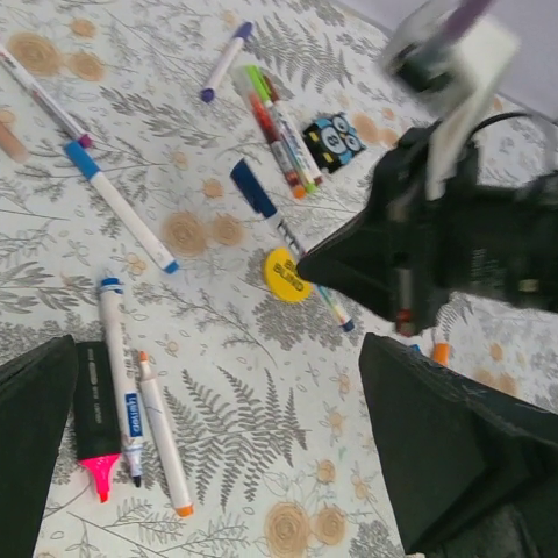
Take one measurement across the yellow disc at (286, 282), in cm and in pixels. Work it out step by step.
Real size ≈ 4.8 cm
Edges: (268, 255), (299, 301)
Size in the image = √((299 − 268)² + (301 − 255)²) = 55 px
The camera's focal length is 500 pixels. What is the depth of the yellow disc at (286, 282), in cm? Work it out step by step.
Depth = focal length × real size ÷ size in the image = 500 × 4.8 ÷ 55 = 43.6 cm
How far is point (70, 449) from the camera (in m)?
0.311
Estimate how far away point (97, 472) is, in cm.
30.4
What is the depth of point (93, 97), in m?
0.402
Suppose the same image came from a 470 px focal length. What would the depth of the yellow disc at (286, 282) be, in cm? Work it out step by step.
Depth = focal length × real size ÷ size in the image = 470 × 4.8 ÷ 55 = 41.0 cm
